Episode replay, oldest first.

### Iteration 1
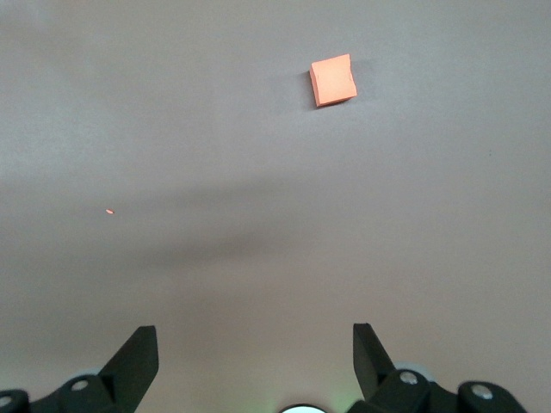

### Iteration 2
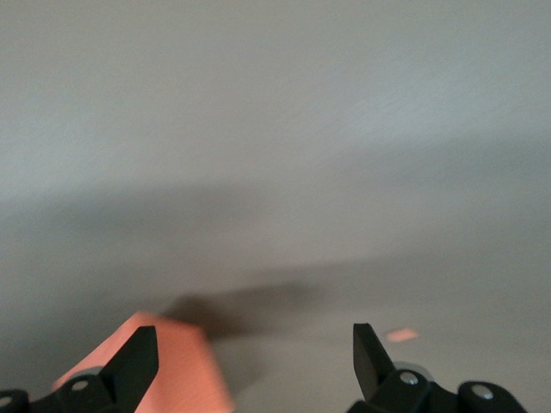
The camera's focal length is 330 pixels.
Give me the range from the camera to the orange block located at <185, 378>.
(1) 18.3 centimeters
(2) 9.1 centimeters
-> (1)
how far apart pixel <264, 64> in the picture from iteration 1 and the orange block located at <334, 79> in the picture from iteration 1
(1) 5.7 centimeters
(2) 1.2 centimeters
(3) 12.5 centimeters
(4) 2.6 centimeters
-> (3)
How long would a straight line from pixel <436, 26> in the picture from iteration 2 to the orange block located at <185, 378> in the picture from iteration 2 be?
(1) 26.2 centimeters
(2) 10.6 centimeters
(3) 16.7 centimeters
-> (1)
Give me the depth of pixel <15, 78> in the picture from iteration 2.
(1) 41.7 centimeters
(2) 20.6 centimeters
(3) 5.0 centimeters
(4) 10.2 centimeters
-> (2)
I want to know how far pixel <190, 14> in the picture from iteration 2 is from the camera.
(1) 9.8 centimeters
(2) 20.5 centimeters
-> (2)
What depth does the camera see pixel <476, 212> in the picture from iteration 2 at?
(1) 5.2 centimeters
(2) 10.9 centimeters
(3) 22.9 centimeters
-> (3)
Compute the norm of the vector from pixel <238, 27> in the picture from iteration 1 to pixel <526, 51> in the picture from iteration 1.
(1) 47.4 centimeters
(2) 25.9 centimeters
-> (1)
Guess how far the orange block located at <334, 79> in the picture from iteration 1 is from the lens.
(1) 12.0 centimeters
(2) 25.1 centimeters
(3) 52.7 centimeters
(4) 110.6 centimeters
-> (3)
